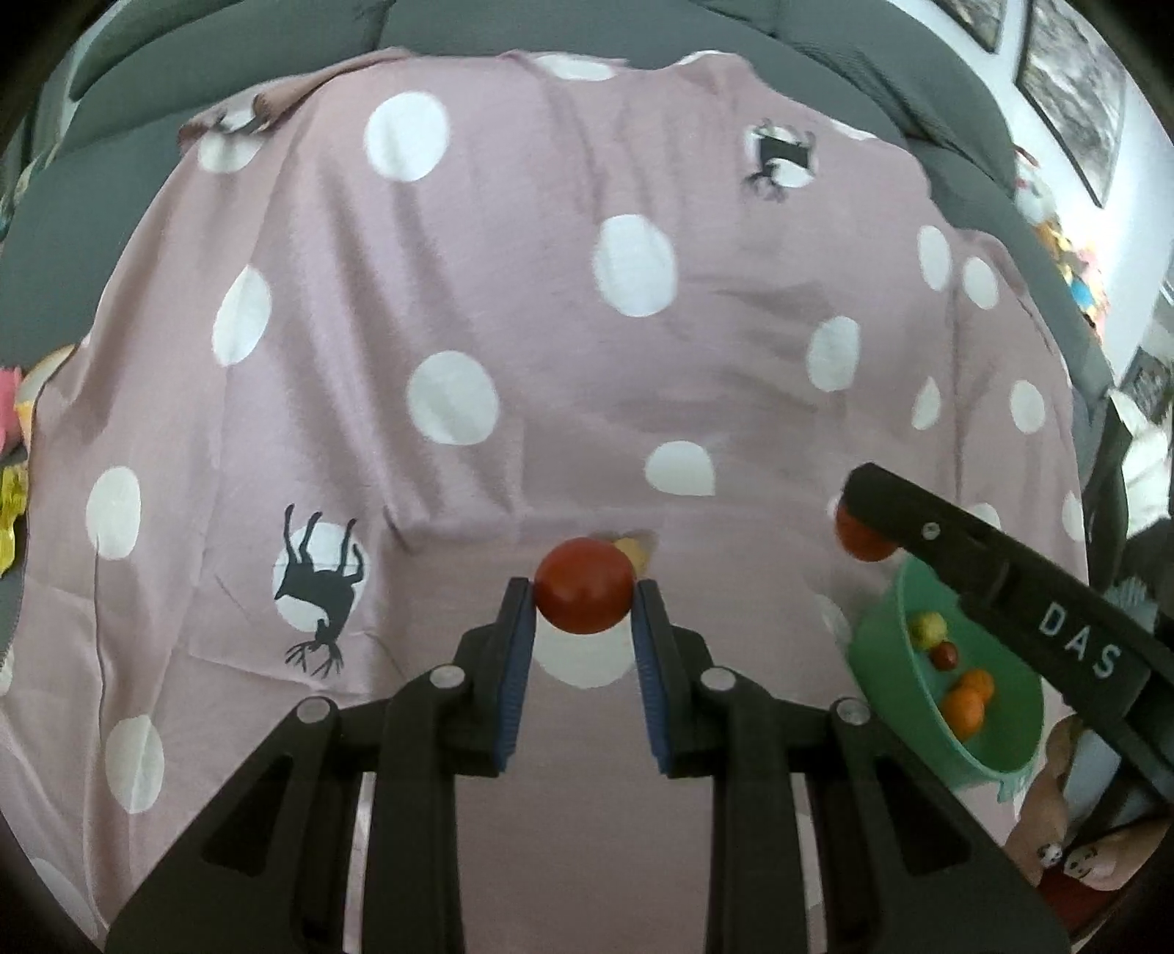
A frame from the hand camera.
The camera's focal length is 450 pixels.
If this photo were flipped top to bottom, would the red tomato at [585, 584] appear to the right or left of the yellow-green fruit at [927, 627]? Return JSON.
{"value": "left"}
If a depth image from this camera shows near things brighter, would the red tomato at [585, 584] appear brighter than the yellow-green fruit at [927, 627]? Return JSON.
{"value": "yes"}
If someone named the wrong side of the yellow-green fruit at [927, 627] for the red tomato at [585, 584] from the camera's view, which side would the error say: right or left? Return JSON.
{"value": "right"}
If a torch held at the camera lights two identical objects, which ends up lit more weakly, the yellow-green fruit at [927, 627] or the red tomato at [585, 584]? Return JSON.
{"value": "the yellow-green fruit"}
